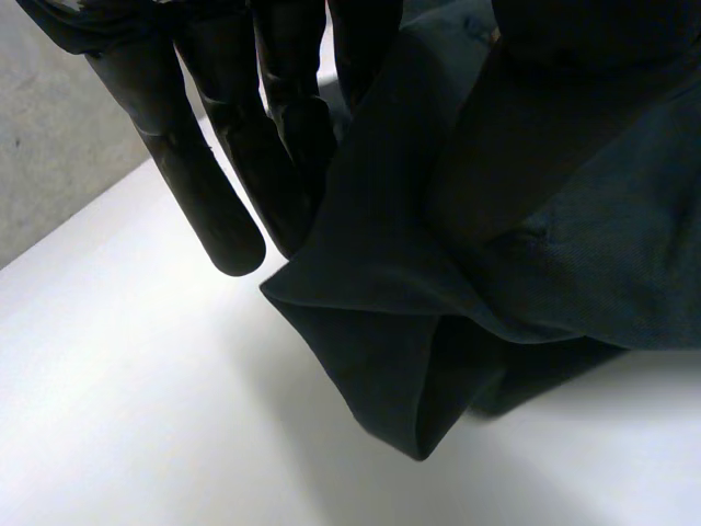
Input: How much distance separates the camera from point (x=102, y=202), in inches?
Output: I'd say 21.7 in.
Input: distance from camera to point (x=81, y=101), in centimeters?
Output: 52.6 cm, roughly.
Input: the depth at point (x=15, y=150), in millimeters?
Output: I'd say 503 mm.
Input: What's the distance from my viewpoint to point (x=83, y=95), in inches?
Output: 20.7 in, roughly.
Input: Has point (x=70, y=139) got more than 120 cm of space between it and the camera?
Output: No.
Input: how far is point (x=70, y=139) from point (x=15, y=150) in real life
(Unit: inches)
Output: About 2.3 in, straight-line.
